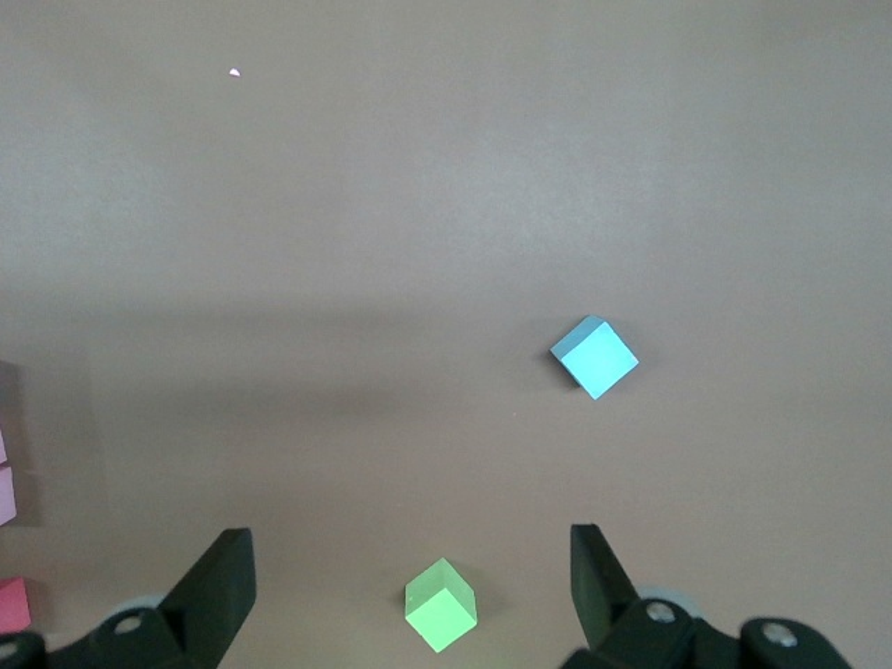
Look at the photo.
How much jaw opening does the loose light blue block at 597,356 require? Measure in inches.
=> 2.5 in
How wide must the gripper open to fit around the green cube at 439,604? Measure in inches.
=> 3.3 in
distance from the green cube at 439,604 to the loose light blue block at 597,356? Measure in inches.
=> 12.8 in
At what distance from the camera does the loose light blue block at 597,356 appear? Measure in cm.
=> 55.5 cm
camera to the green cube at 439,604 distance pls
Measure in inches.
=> 23.6 in
